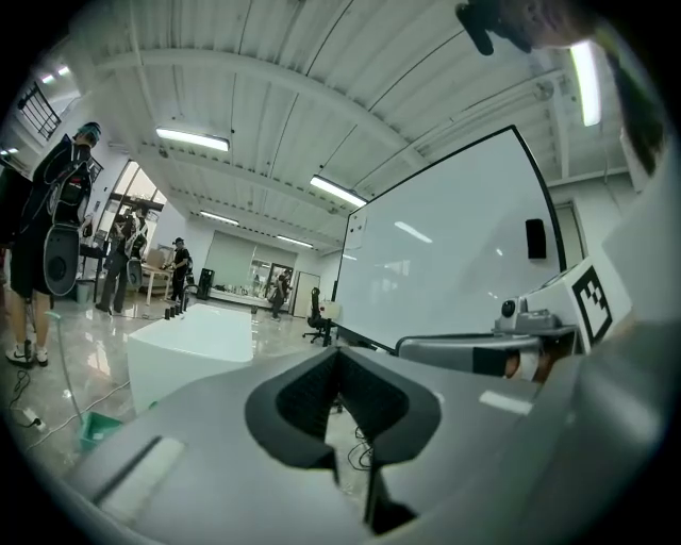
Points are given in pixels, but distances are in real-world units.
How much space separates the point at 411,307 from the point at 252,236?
4.916 meters

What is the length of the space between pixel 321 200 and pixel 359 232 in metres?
2.166

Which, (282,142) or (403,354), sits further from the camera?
(282,142)

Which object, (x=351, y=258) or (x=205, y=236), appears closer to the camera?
(x=351, y=258)

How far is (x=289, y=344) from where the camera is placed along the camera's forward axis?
2635mm

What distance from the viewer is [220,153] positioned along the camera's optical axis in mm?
1832

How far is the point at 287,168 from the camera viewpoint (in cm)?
218.6

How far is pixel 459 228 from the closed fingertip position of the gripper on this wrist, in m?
0.592

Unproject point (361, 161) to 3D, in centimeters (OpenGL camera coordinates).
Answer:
(28.5, 148.2, -187.7)

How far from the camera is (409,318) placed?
59.0 centimetres

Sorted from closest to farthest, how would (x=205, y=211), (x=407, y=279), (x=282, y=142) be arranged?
(x=407, y=279) < (x=282, y=142) < (x=205, y=211)

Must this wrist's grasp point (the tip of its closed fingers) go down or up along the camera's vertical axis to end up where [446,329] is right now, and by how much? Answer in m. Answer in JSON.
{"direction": "down", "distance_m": 0.135}

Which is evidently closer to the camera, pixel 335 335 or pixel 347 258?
pixel 347 258

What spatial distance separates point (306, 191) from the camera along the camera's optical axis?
271.2 cm

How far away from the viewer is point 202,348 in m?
0.683

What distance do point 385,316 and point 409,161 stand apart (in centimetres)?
177.7

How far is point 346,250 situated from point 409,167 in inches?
63.94

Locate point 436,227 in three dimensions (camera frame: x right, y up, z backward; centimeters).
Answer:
(38.1, 17.7, -56.1)

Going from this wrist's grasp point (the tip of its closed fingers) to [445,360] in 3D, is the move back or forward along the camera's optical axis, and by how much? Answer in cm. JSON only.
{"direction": "back", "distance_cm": 1.9}

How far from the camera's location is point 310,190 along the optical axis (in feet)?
8.731

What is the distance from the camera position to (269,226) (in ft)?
13.411

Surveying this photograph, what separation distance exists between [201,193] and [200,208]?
499 mm

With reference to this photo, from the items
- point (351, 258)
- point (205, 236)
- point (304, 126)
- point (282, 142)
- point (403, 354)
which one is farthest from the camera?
point (205, 236)

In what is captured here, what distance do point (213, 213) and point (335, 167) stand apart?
12.019ft

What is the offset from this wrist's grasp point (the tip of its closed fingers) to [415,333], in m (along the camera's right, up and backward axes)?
(0.276, -0.178, -0.437)

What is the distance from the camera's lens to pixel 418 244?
62.4 cm

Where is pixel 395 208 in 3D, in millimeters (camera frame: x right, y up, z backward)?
(294, 340, -790)
